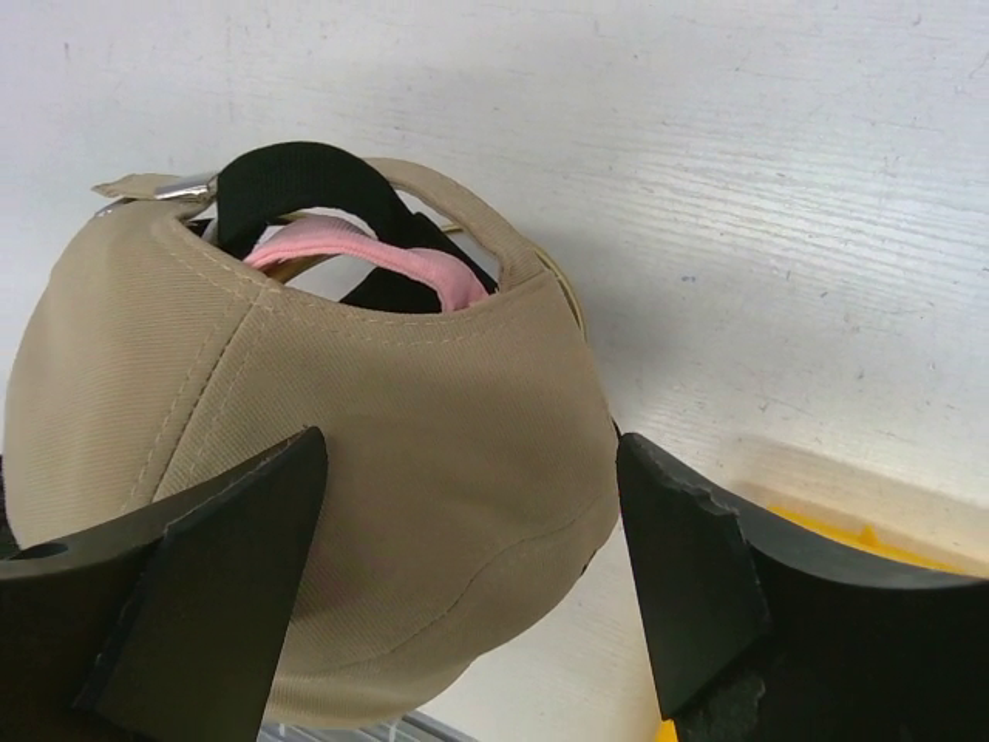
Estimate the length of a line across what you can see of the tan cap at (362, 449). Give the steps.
Actual span ≈ 17.1 cm
Edges: (68, 246), (565, 589)
Span in the image = √((565 − 68)² + (589 − 246)²) = 604 px
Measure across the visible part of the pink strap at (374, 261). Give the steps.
Actual span ≈ 5.2 cm
Edges: (272, 237), (482, 286)
Span in the image = √((482 − 272)² + (286 − 237)²) = 216 px
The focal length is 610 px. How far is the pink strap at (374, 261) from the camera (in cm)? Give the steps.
Distance = focal length × actual span / span in the image = 610 × 5.2 / 216 = 14.7 cm
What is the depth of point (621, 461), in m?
0.14
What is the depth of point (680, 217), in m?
0.32
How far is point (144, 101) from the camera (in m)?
0.43
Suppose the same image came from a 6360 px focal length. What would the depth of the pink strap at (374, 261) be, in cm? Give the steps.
Distance = focal length × actual span / span in the image = 6360 × 5.2 / 216 = 153.1 cm
